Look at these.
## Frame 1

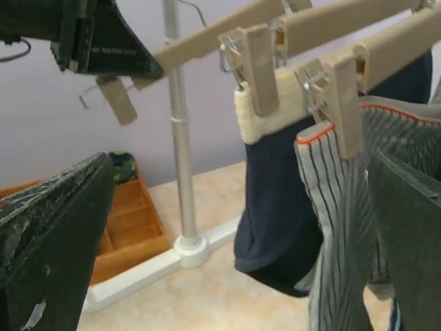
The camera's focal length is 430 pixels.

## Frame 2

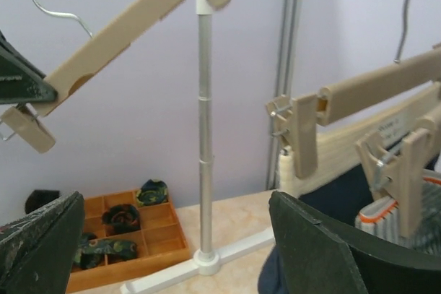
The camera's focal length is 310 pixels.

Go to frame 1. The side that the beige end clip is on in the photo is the right.
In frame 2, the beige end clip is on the left.
